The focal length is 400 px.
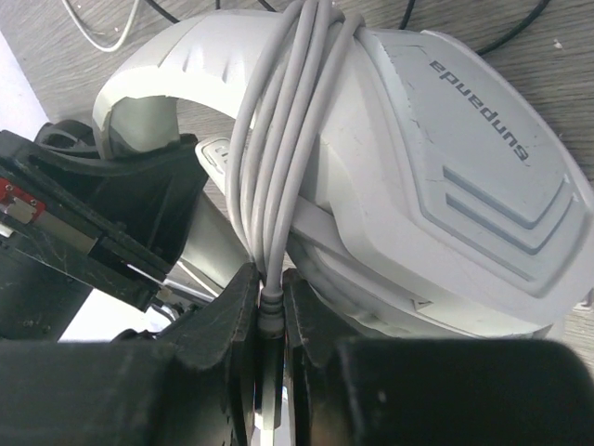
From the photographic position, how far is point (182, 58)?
118 mm

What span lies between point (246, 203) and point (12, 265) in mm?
110

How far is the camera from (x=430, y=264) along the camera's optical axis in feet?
0.336

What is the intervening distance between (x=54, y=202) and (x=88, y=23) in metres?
0.278

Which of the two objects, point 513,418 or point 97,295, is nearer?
point 513,418

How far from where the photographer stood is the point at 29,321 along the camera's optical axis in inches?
6.14

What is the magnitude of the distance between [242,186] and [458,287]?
6.1 centimetres

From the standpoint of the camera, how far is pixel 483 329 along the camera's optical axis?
113 millimetres

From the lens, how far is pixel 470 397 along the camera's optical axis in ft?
0.104

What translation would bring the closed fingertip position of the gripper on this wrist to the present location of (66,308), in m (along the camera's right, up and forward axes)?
(-0.090, -0.017, 0.020)

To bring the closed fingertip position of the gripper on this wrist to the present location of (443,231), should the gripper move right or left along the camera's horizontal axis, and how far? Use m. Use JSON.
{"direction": "right", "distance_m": 0.047}

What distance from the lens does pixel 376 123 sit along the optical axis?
0.103m

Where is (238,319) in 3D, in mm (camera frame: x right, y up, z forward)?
(-14, -22, 93)

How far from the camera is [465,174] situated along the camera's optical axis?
0.363 feet

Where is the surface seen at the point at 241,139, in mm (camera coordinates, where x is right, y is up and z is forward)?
(-14, 22, 104)

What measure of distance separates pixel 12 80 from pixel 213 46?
2.085ft

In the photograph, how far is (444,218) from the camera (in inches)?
4.11

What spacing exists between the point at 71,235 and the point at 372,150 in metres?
0.125

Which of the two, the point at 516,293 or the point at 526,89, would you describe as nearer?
the point at 516,293

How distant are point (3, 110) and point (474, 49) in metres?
0.660

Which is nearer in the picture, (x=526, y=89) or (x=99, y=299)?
(x=526, y=89)

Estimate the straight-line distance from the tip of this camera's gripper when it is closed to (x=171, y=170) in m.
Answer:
0.093

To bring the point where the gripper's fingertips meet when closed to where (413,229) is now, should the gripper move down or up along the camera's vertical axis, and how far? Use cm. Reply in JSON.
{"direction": "up", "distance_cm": 1.8}

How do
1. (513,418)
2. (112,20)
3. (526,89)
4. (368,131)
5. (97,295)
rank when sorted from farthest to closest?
(97,295)
(112,20)
(526,89)
(368,131)
(513,418)

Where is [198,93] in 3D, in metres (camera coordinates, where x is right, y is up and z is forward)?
(-0.029, 0.038, 0.116)

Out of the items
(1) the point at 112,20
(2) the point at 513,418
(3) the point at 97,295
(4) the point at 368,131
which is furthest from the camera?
(3) the point at 97,295

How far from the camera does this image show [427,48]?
0.125 metres
